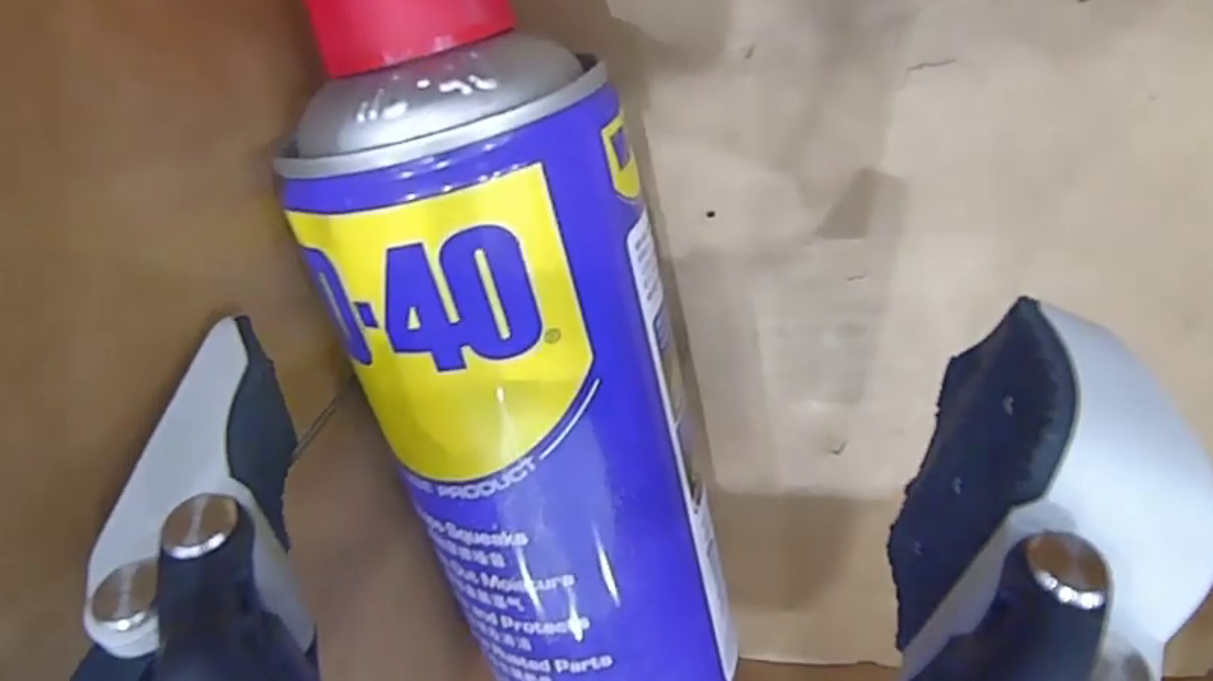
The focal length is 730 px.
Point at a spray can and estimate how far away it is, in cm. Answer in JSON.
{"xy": [462, 179], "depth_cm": 10.9}
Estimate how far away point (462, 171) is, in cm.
10.8
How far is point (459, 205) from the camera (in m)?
0.110
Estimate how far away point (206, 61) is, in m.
0.119
